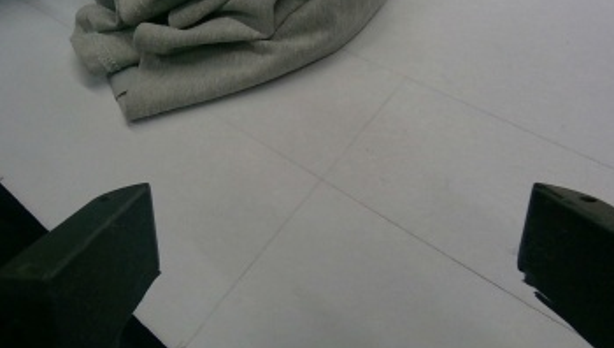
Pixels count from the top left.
Input: What distance separates the point at column 374, row 310 from the camera?
A. 8.6 centimetres
B. 16.9 centimetres
Output: B
Input: What depth does the camera see the point at column 274, row 311 at?
A. 35.2 centimetres
B. 17.2 centimetres
Output: B
Input: distance from camera to the point at column 202, row 203?
A. 20.4 centimetres
B. 33.4 centimetres
C. 54.7 centimetres
Output: A
Input: Straight-line distance, the point at column 395, row 275 to the point at column 202, row 64?
A. 16.9 centimetres
B. 32.0 centimetres
C. 9.0 centimetres
D. 60.3 centimetres
Output: A
Input: How far is the point at column 395, row 275 from me, looking through this camera?
A. 10.1 centimetres
B. 17.7 centimetres
Output: B
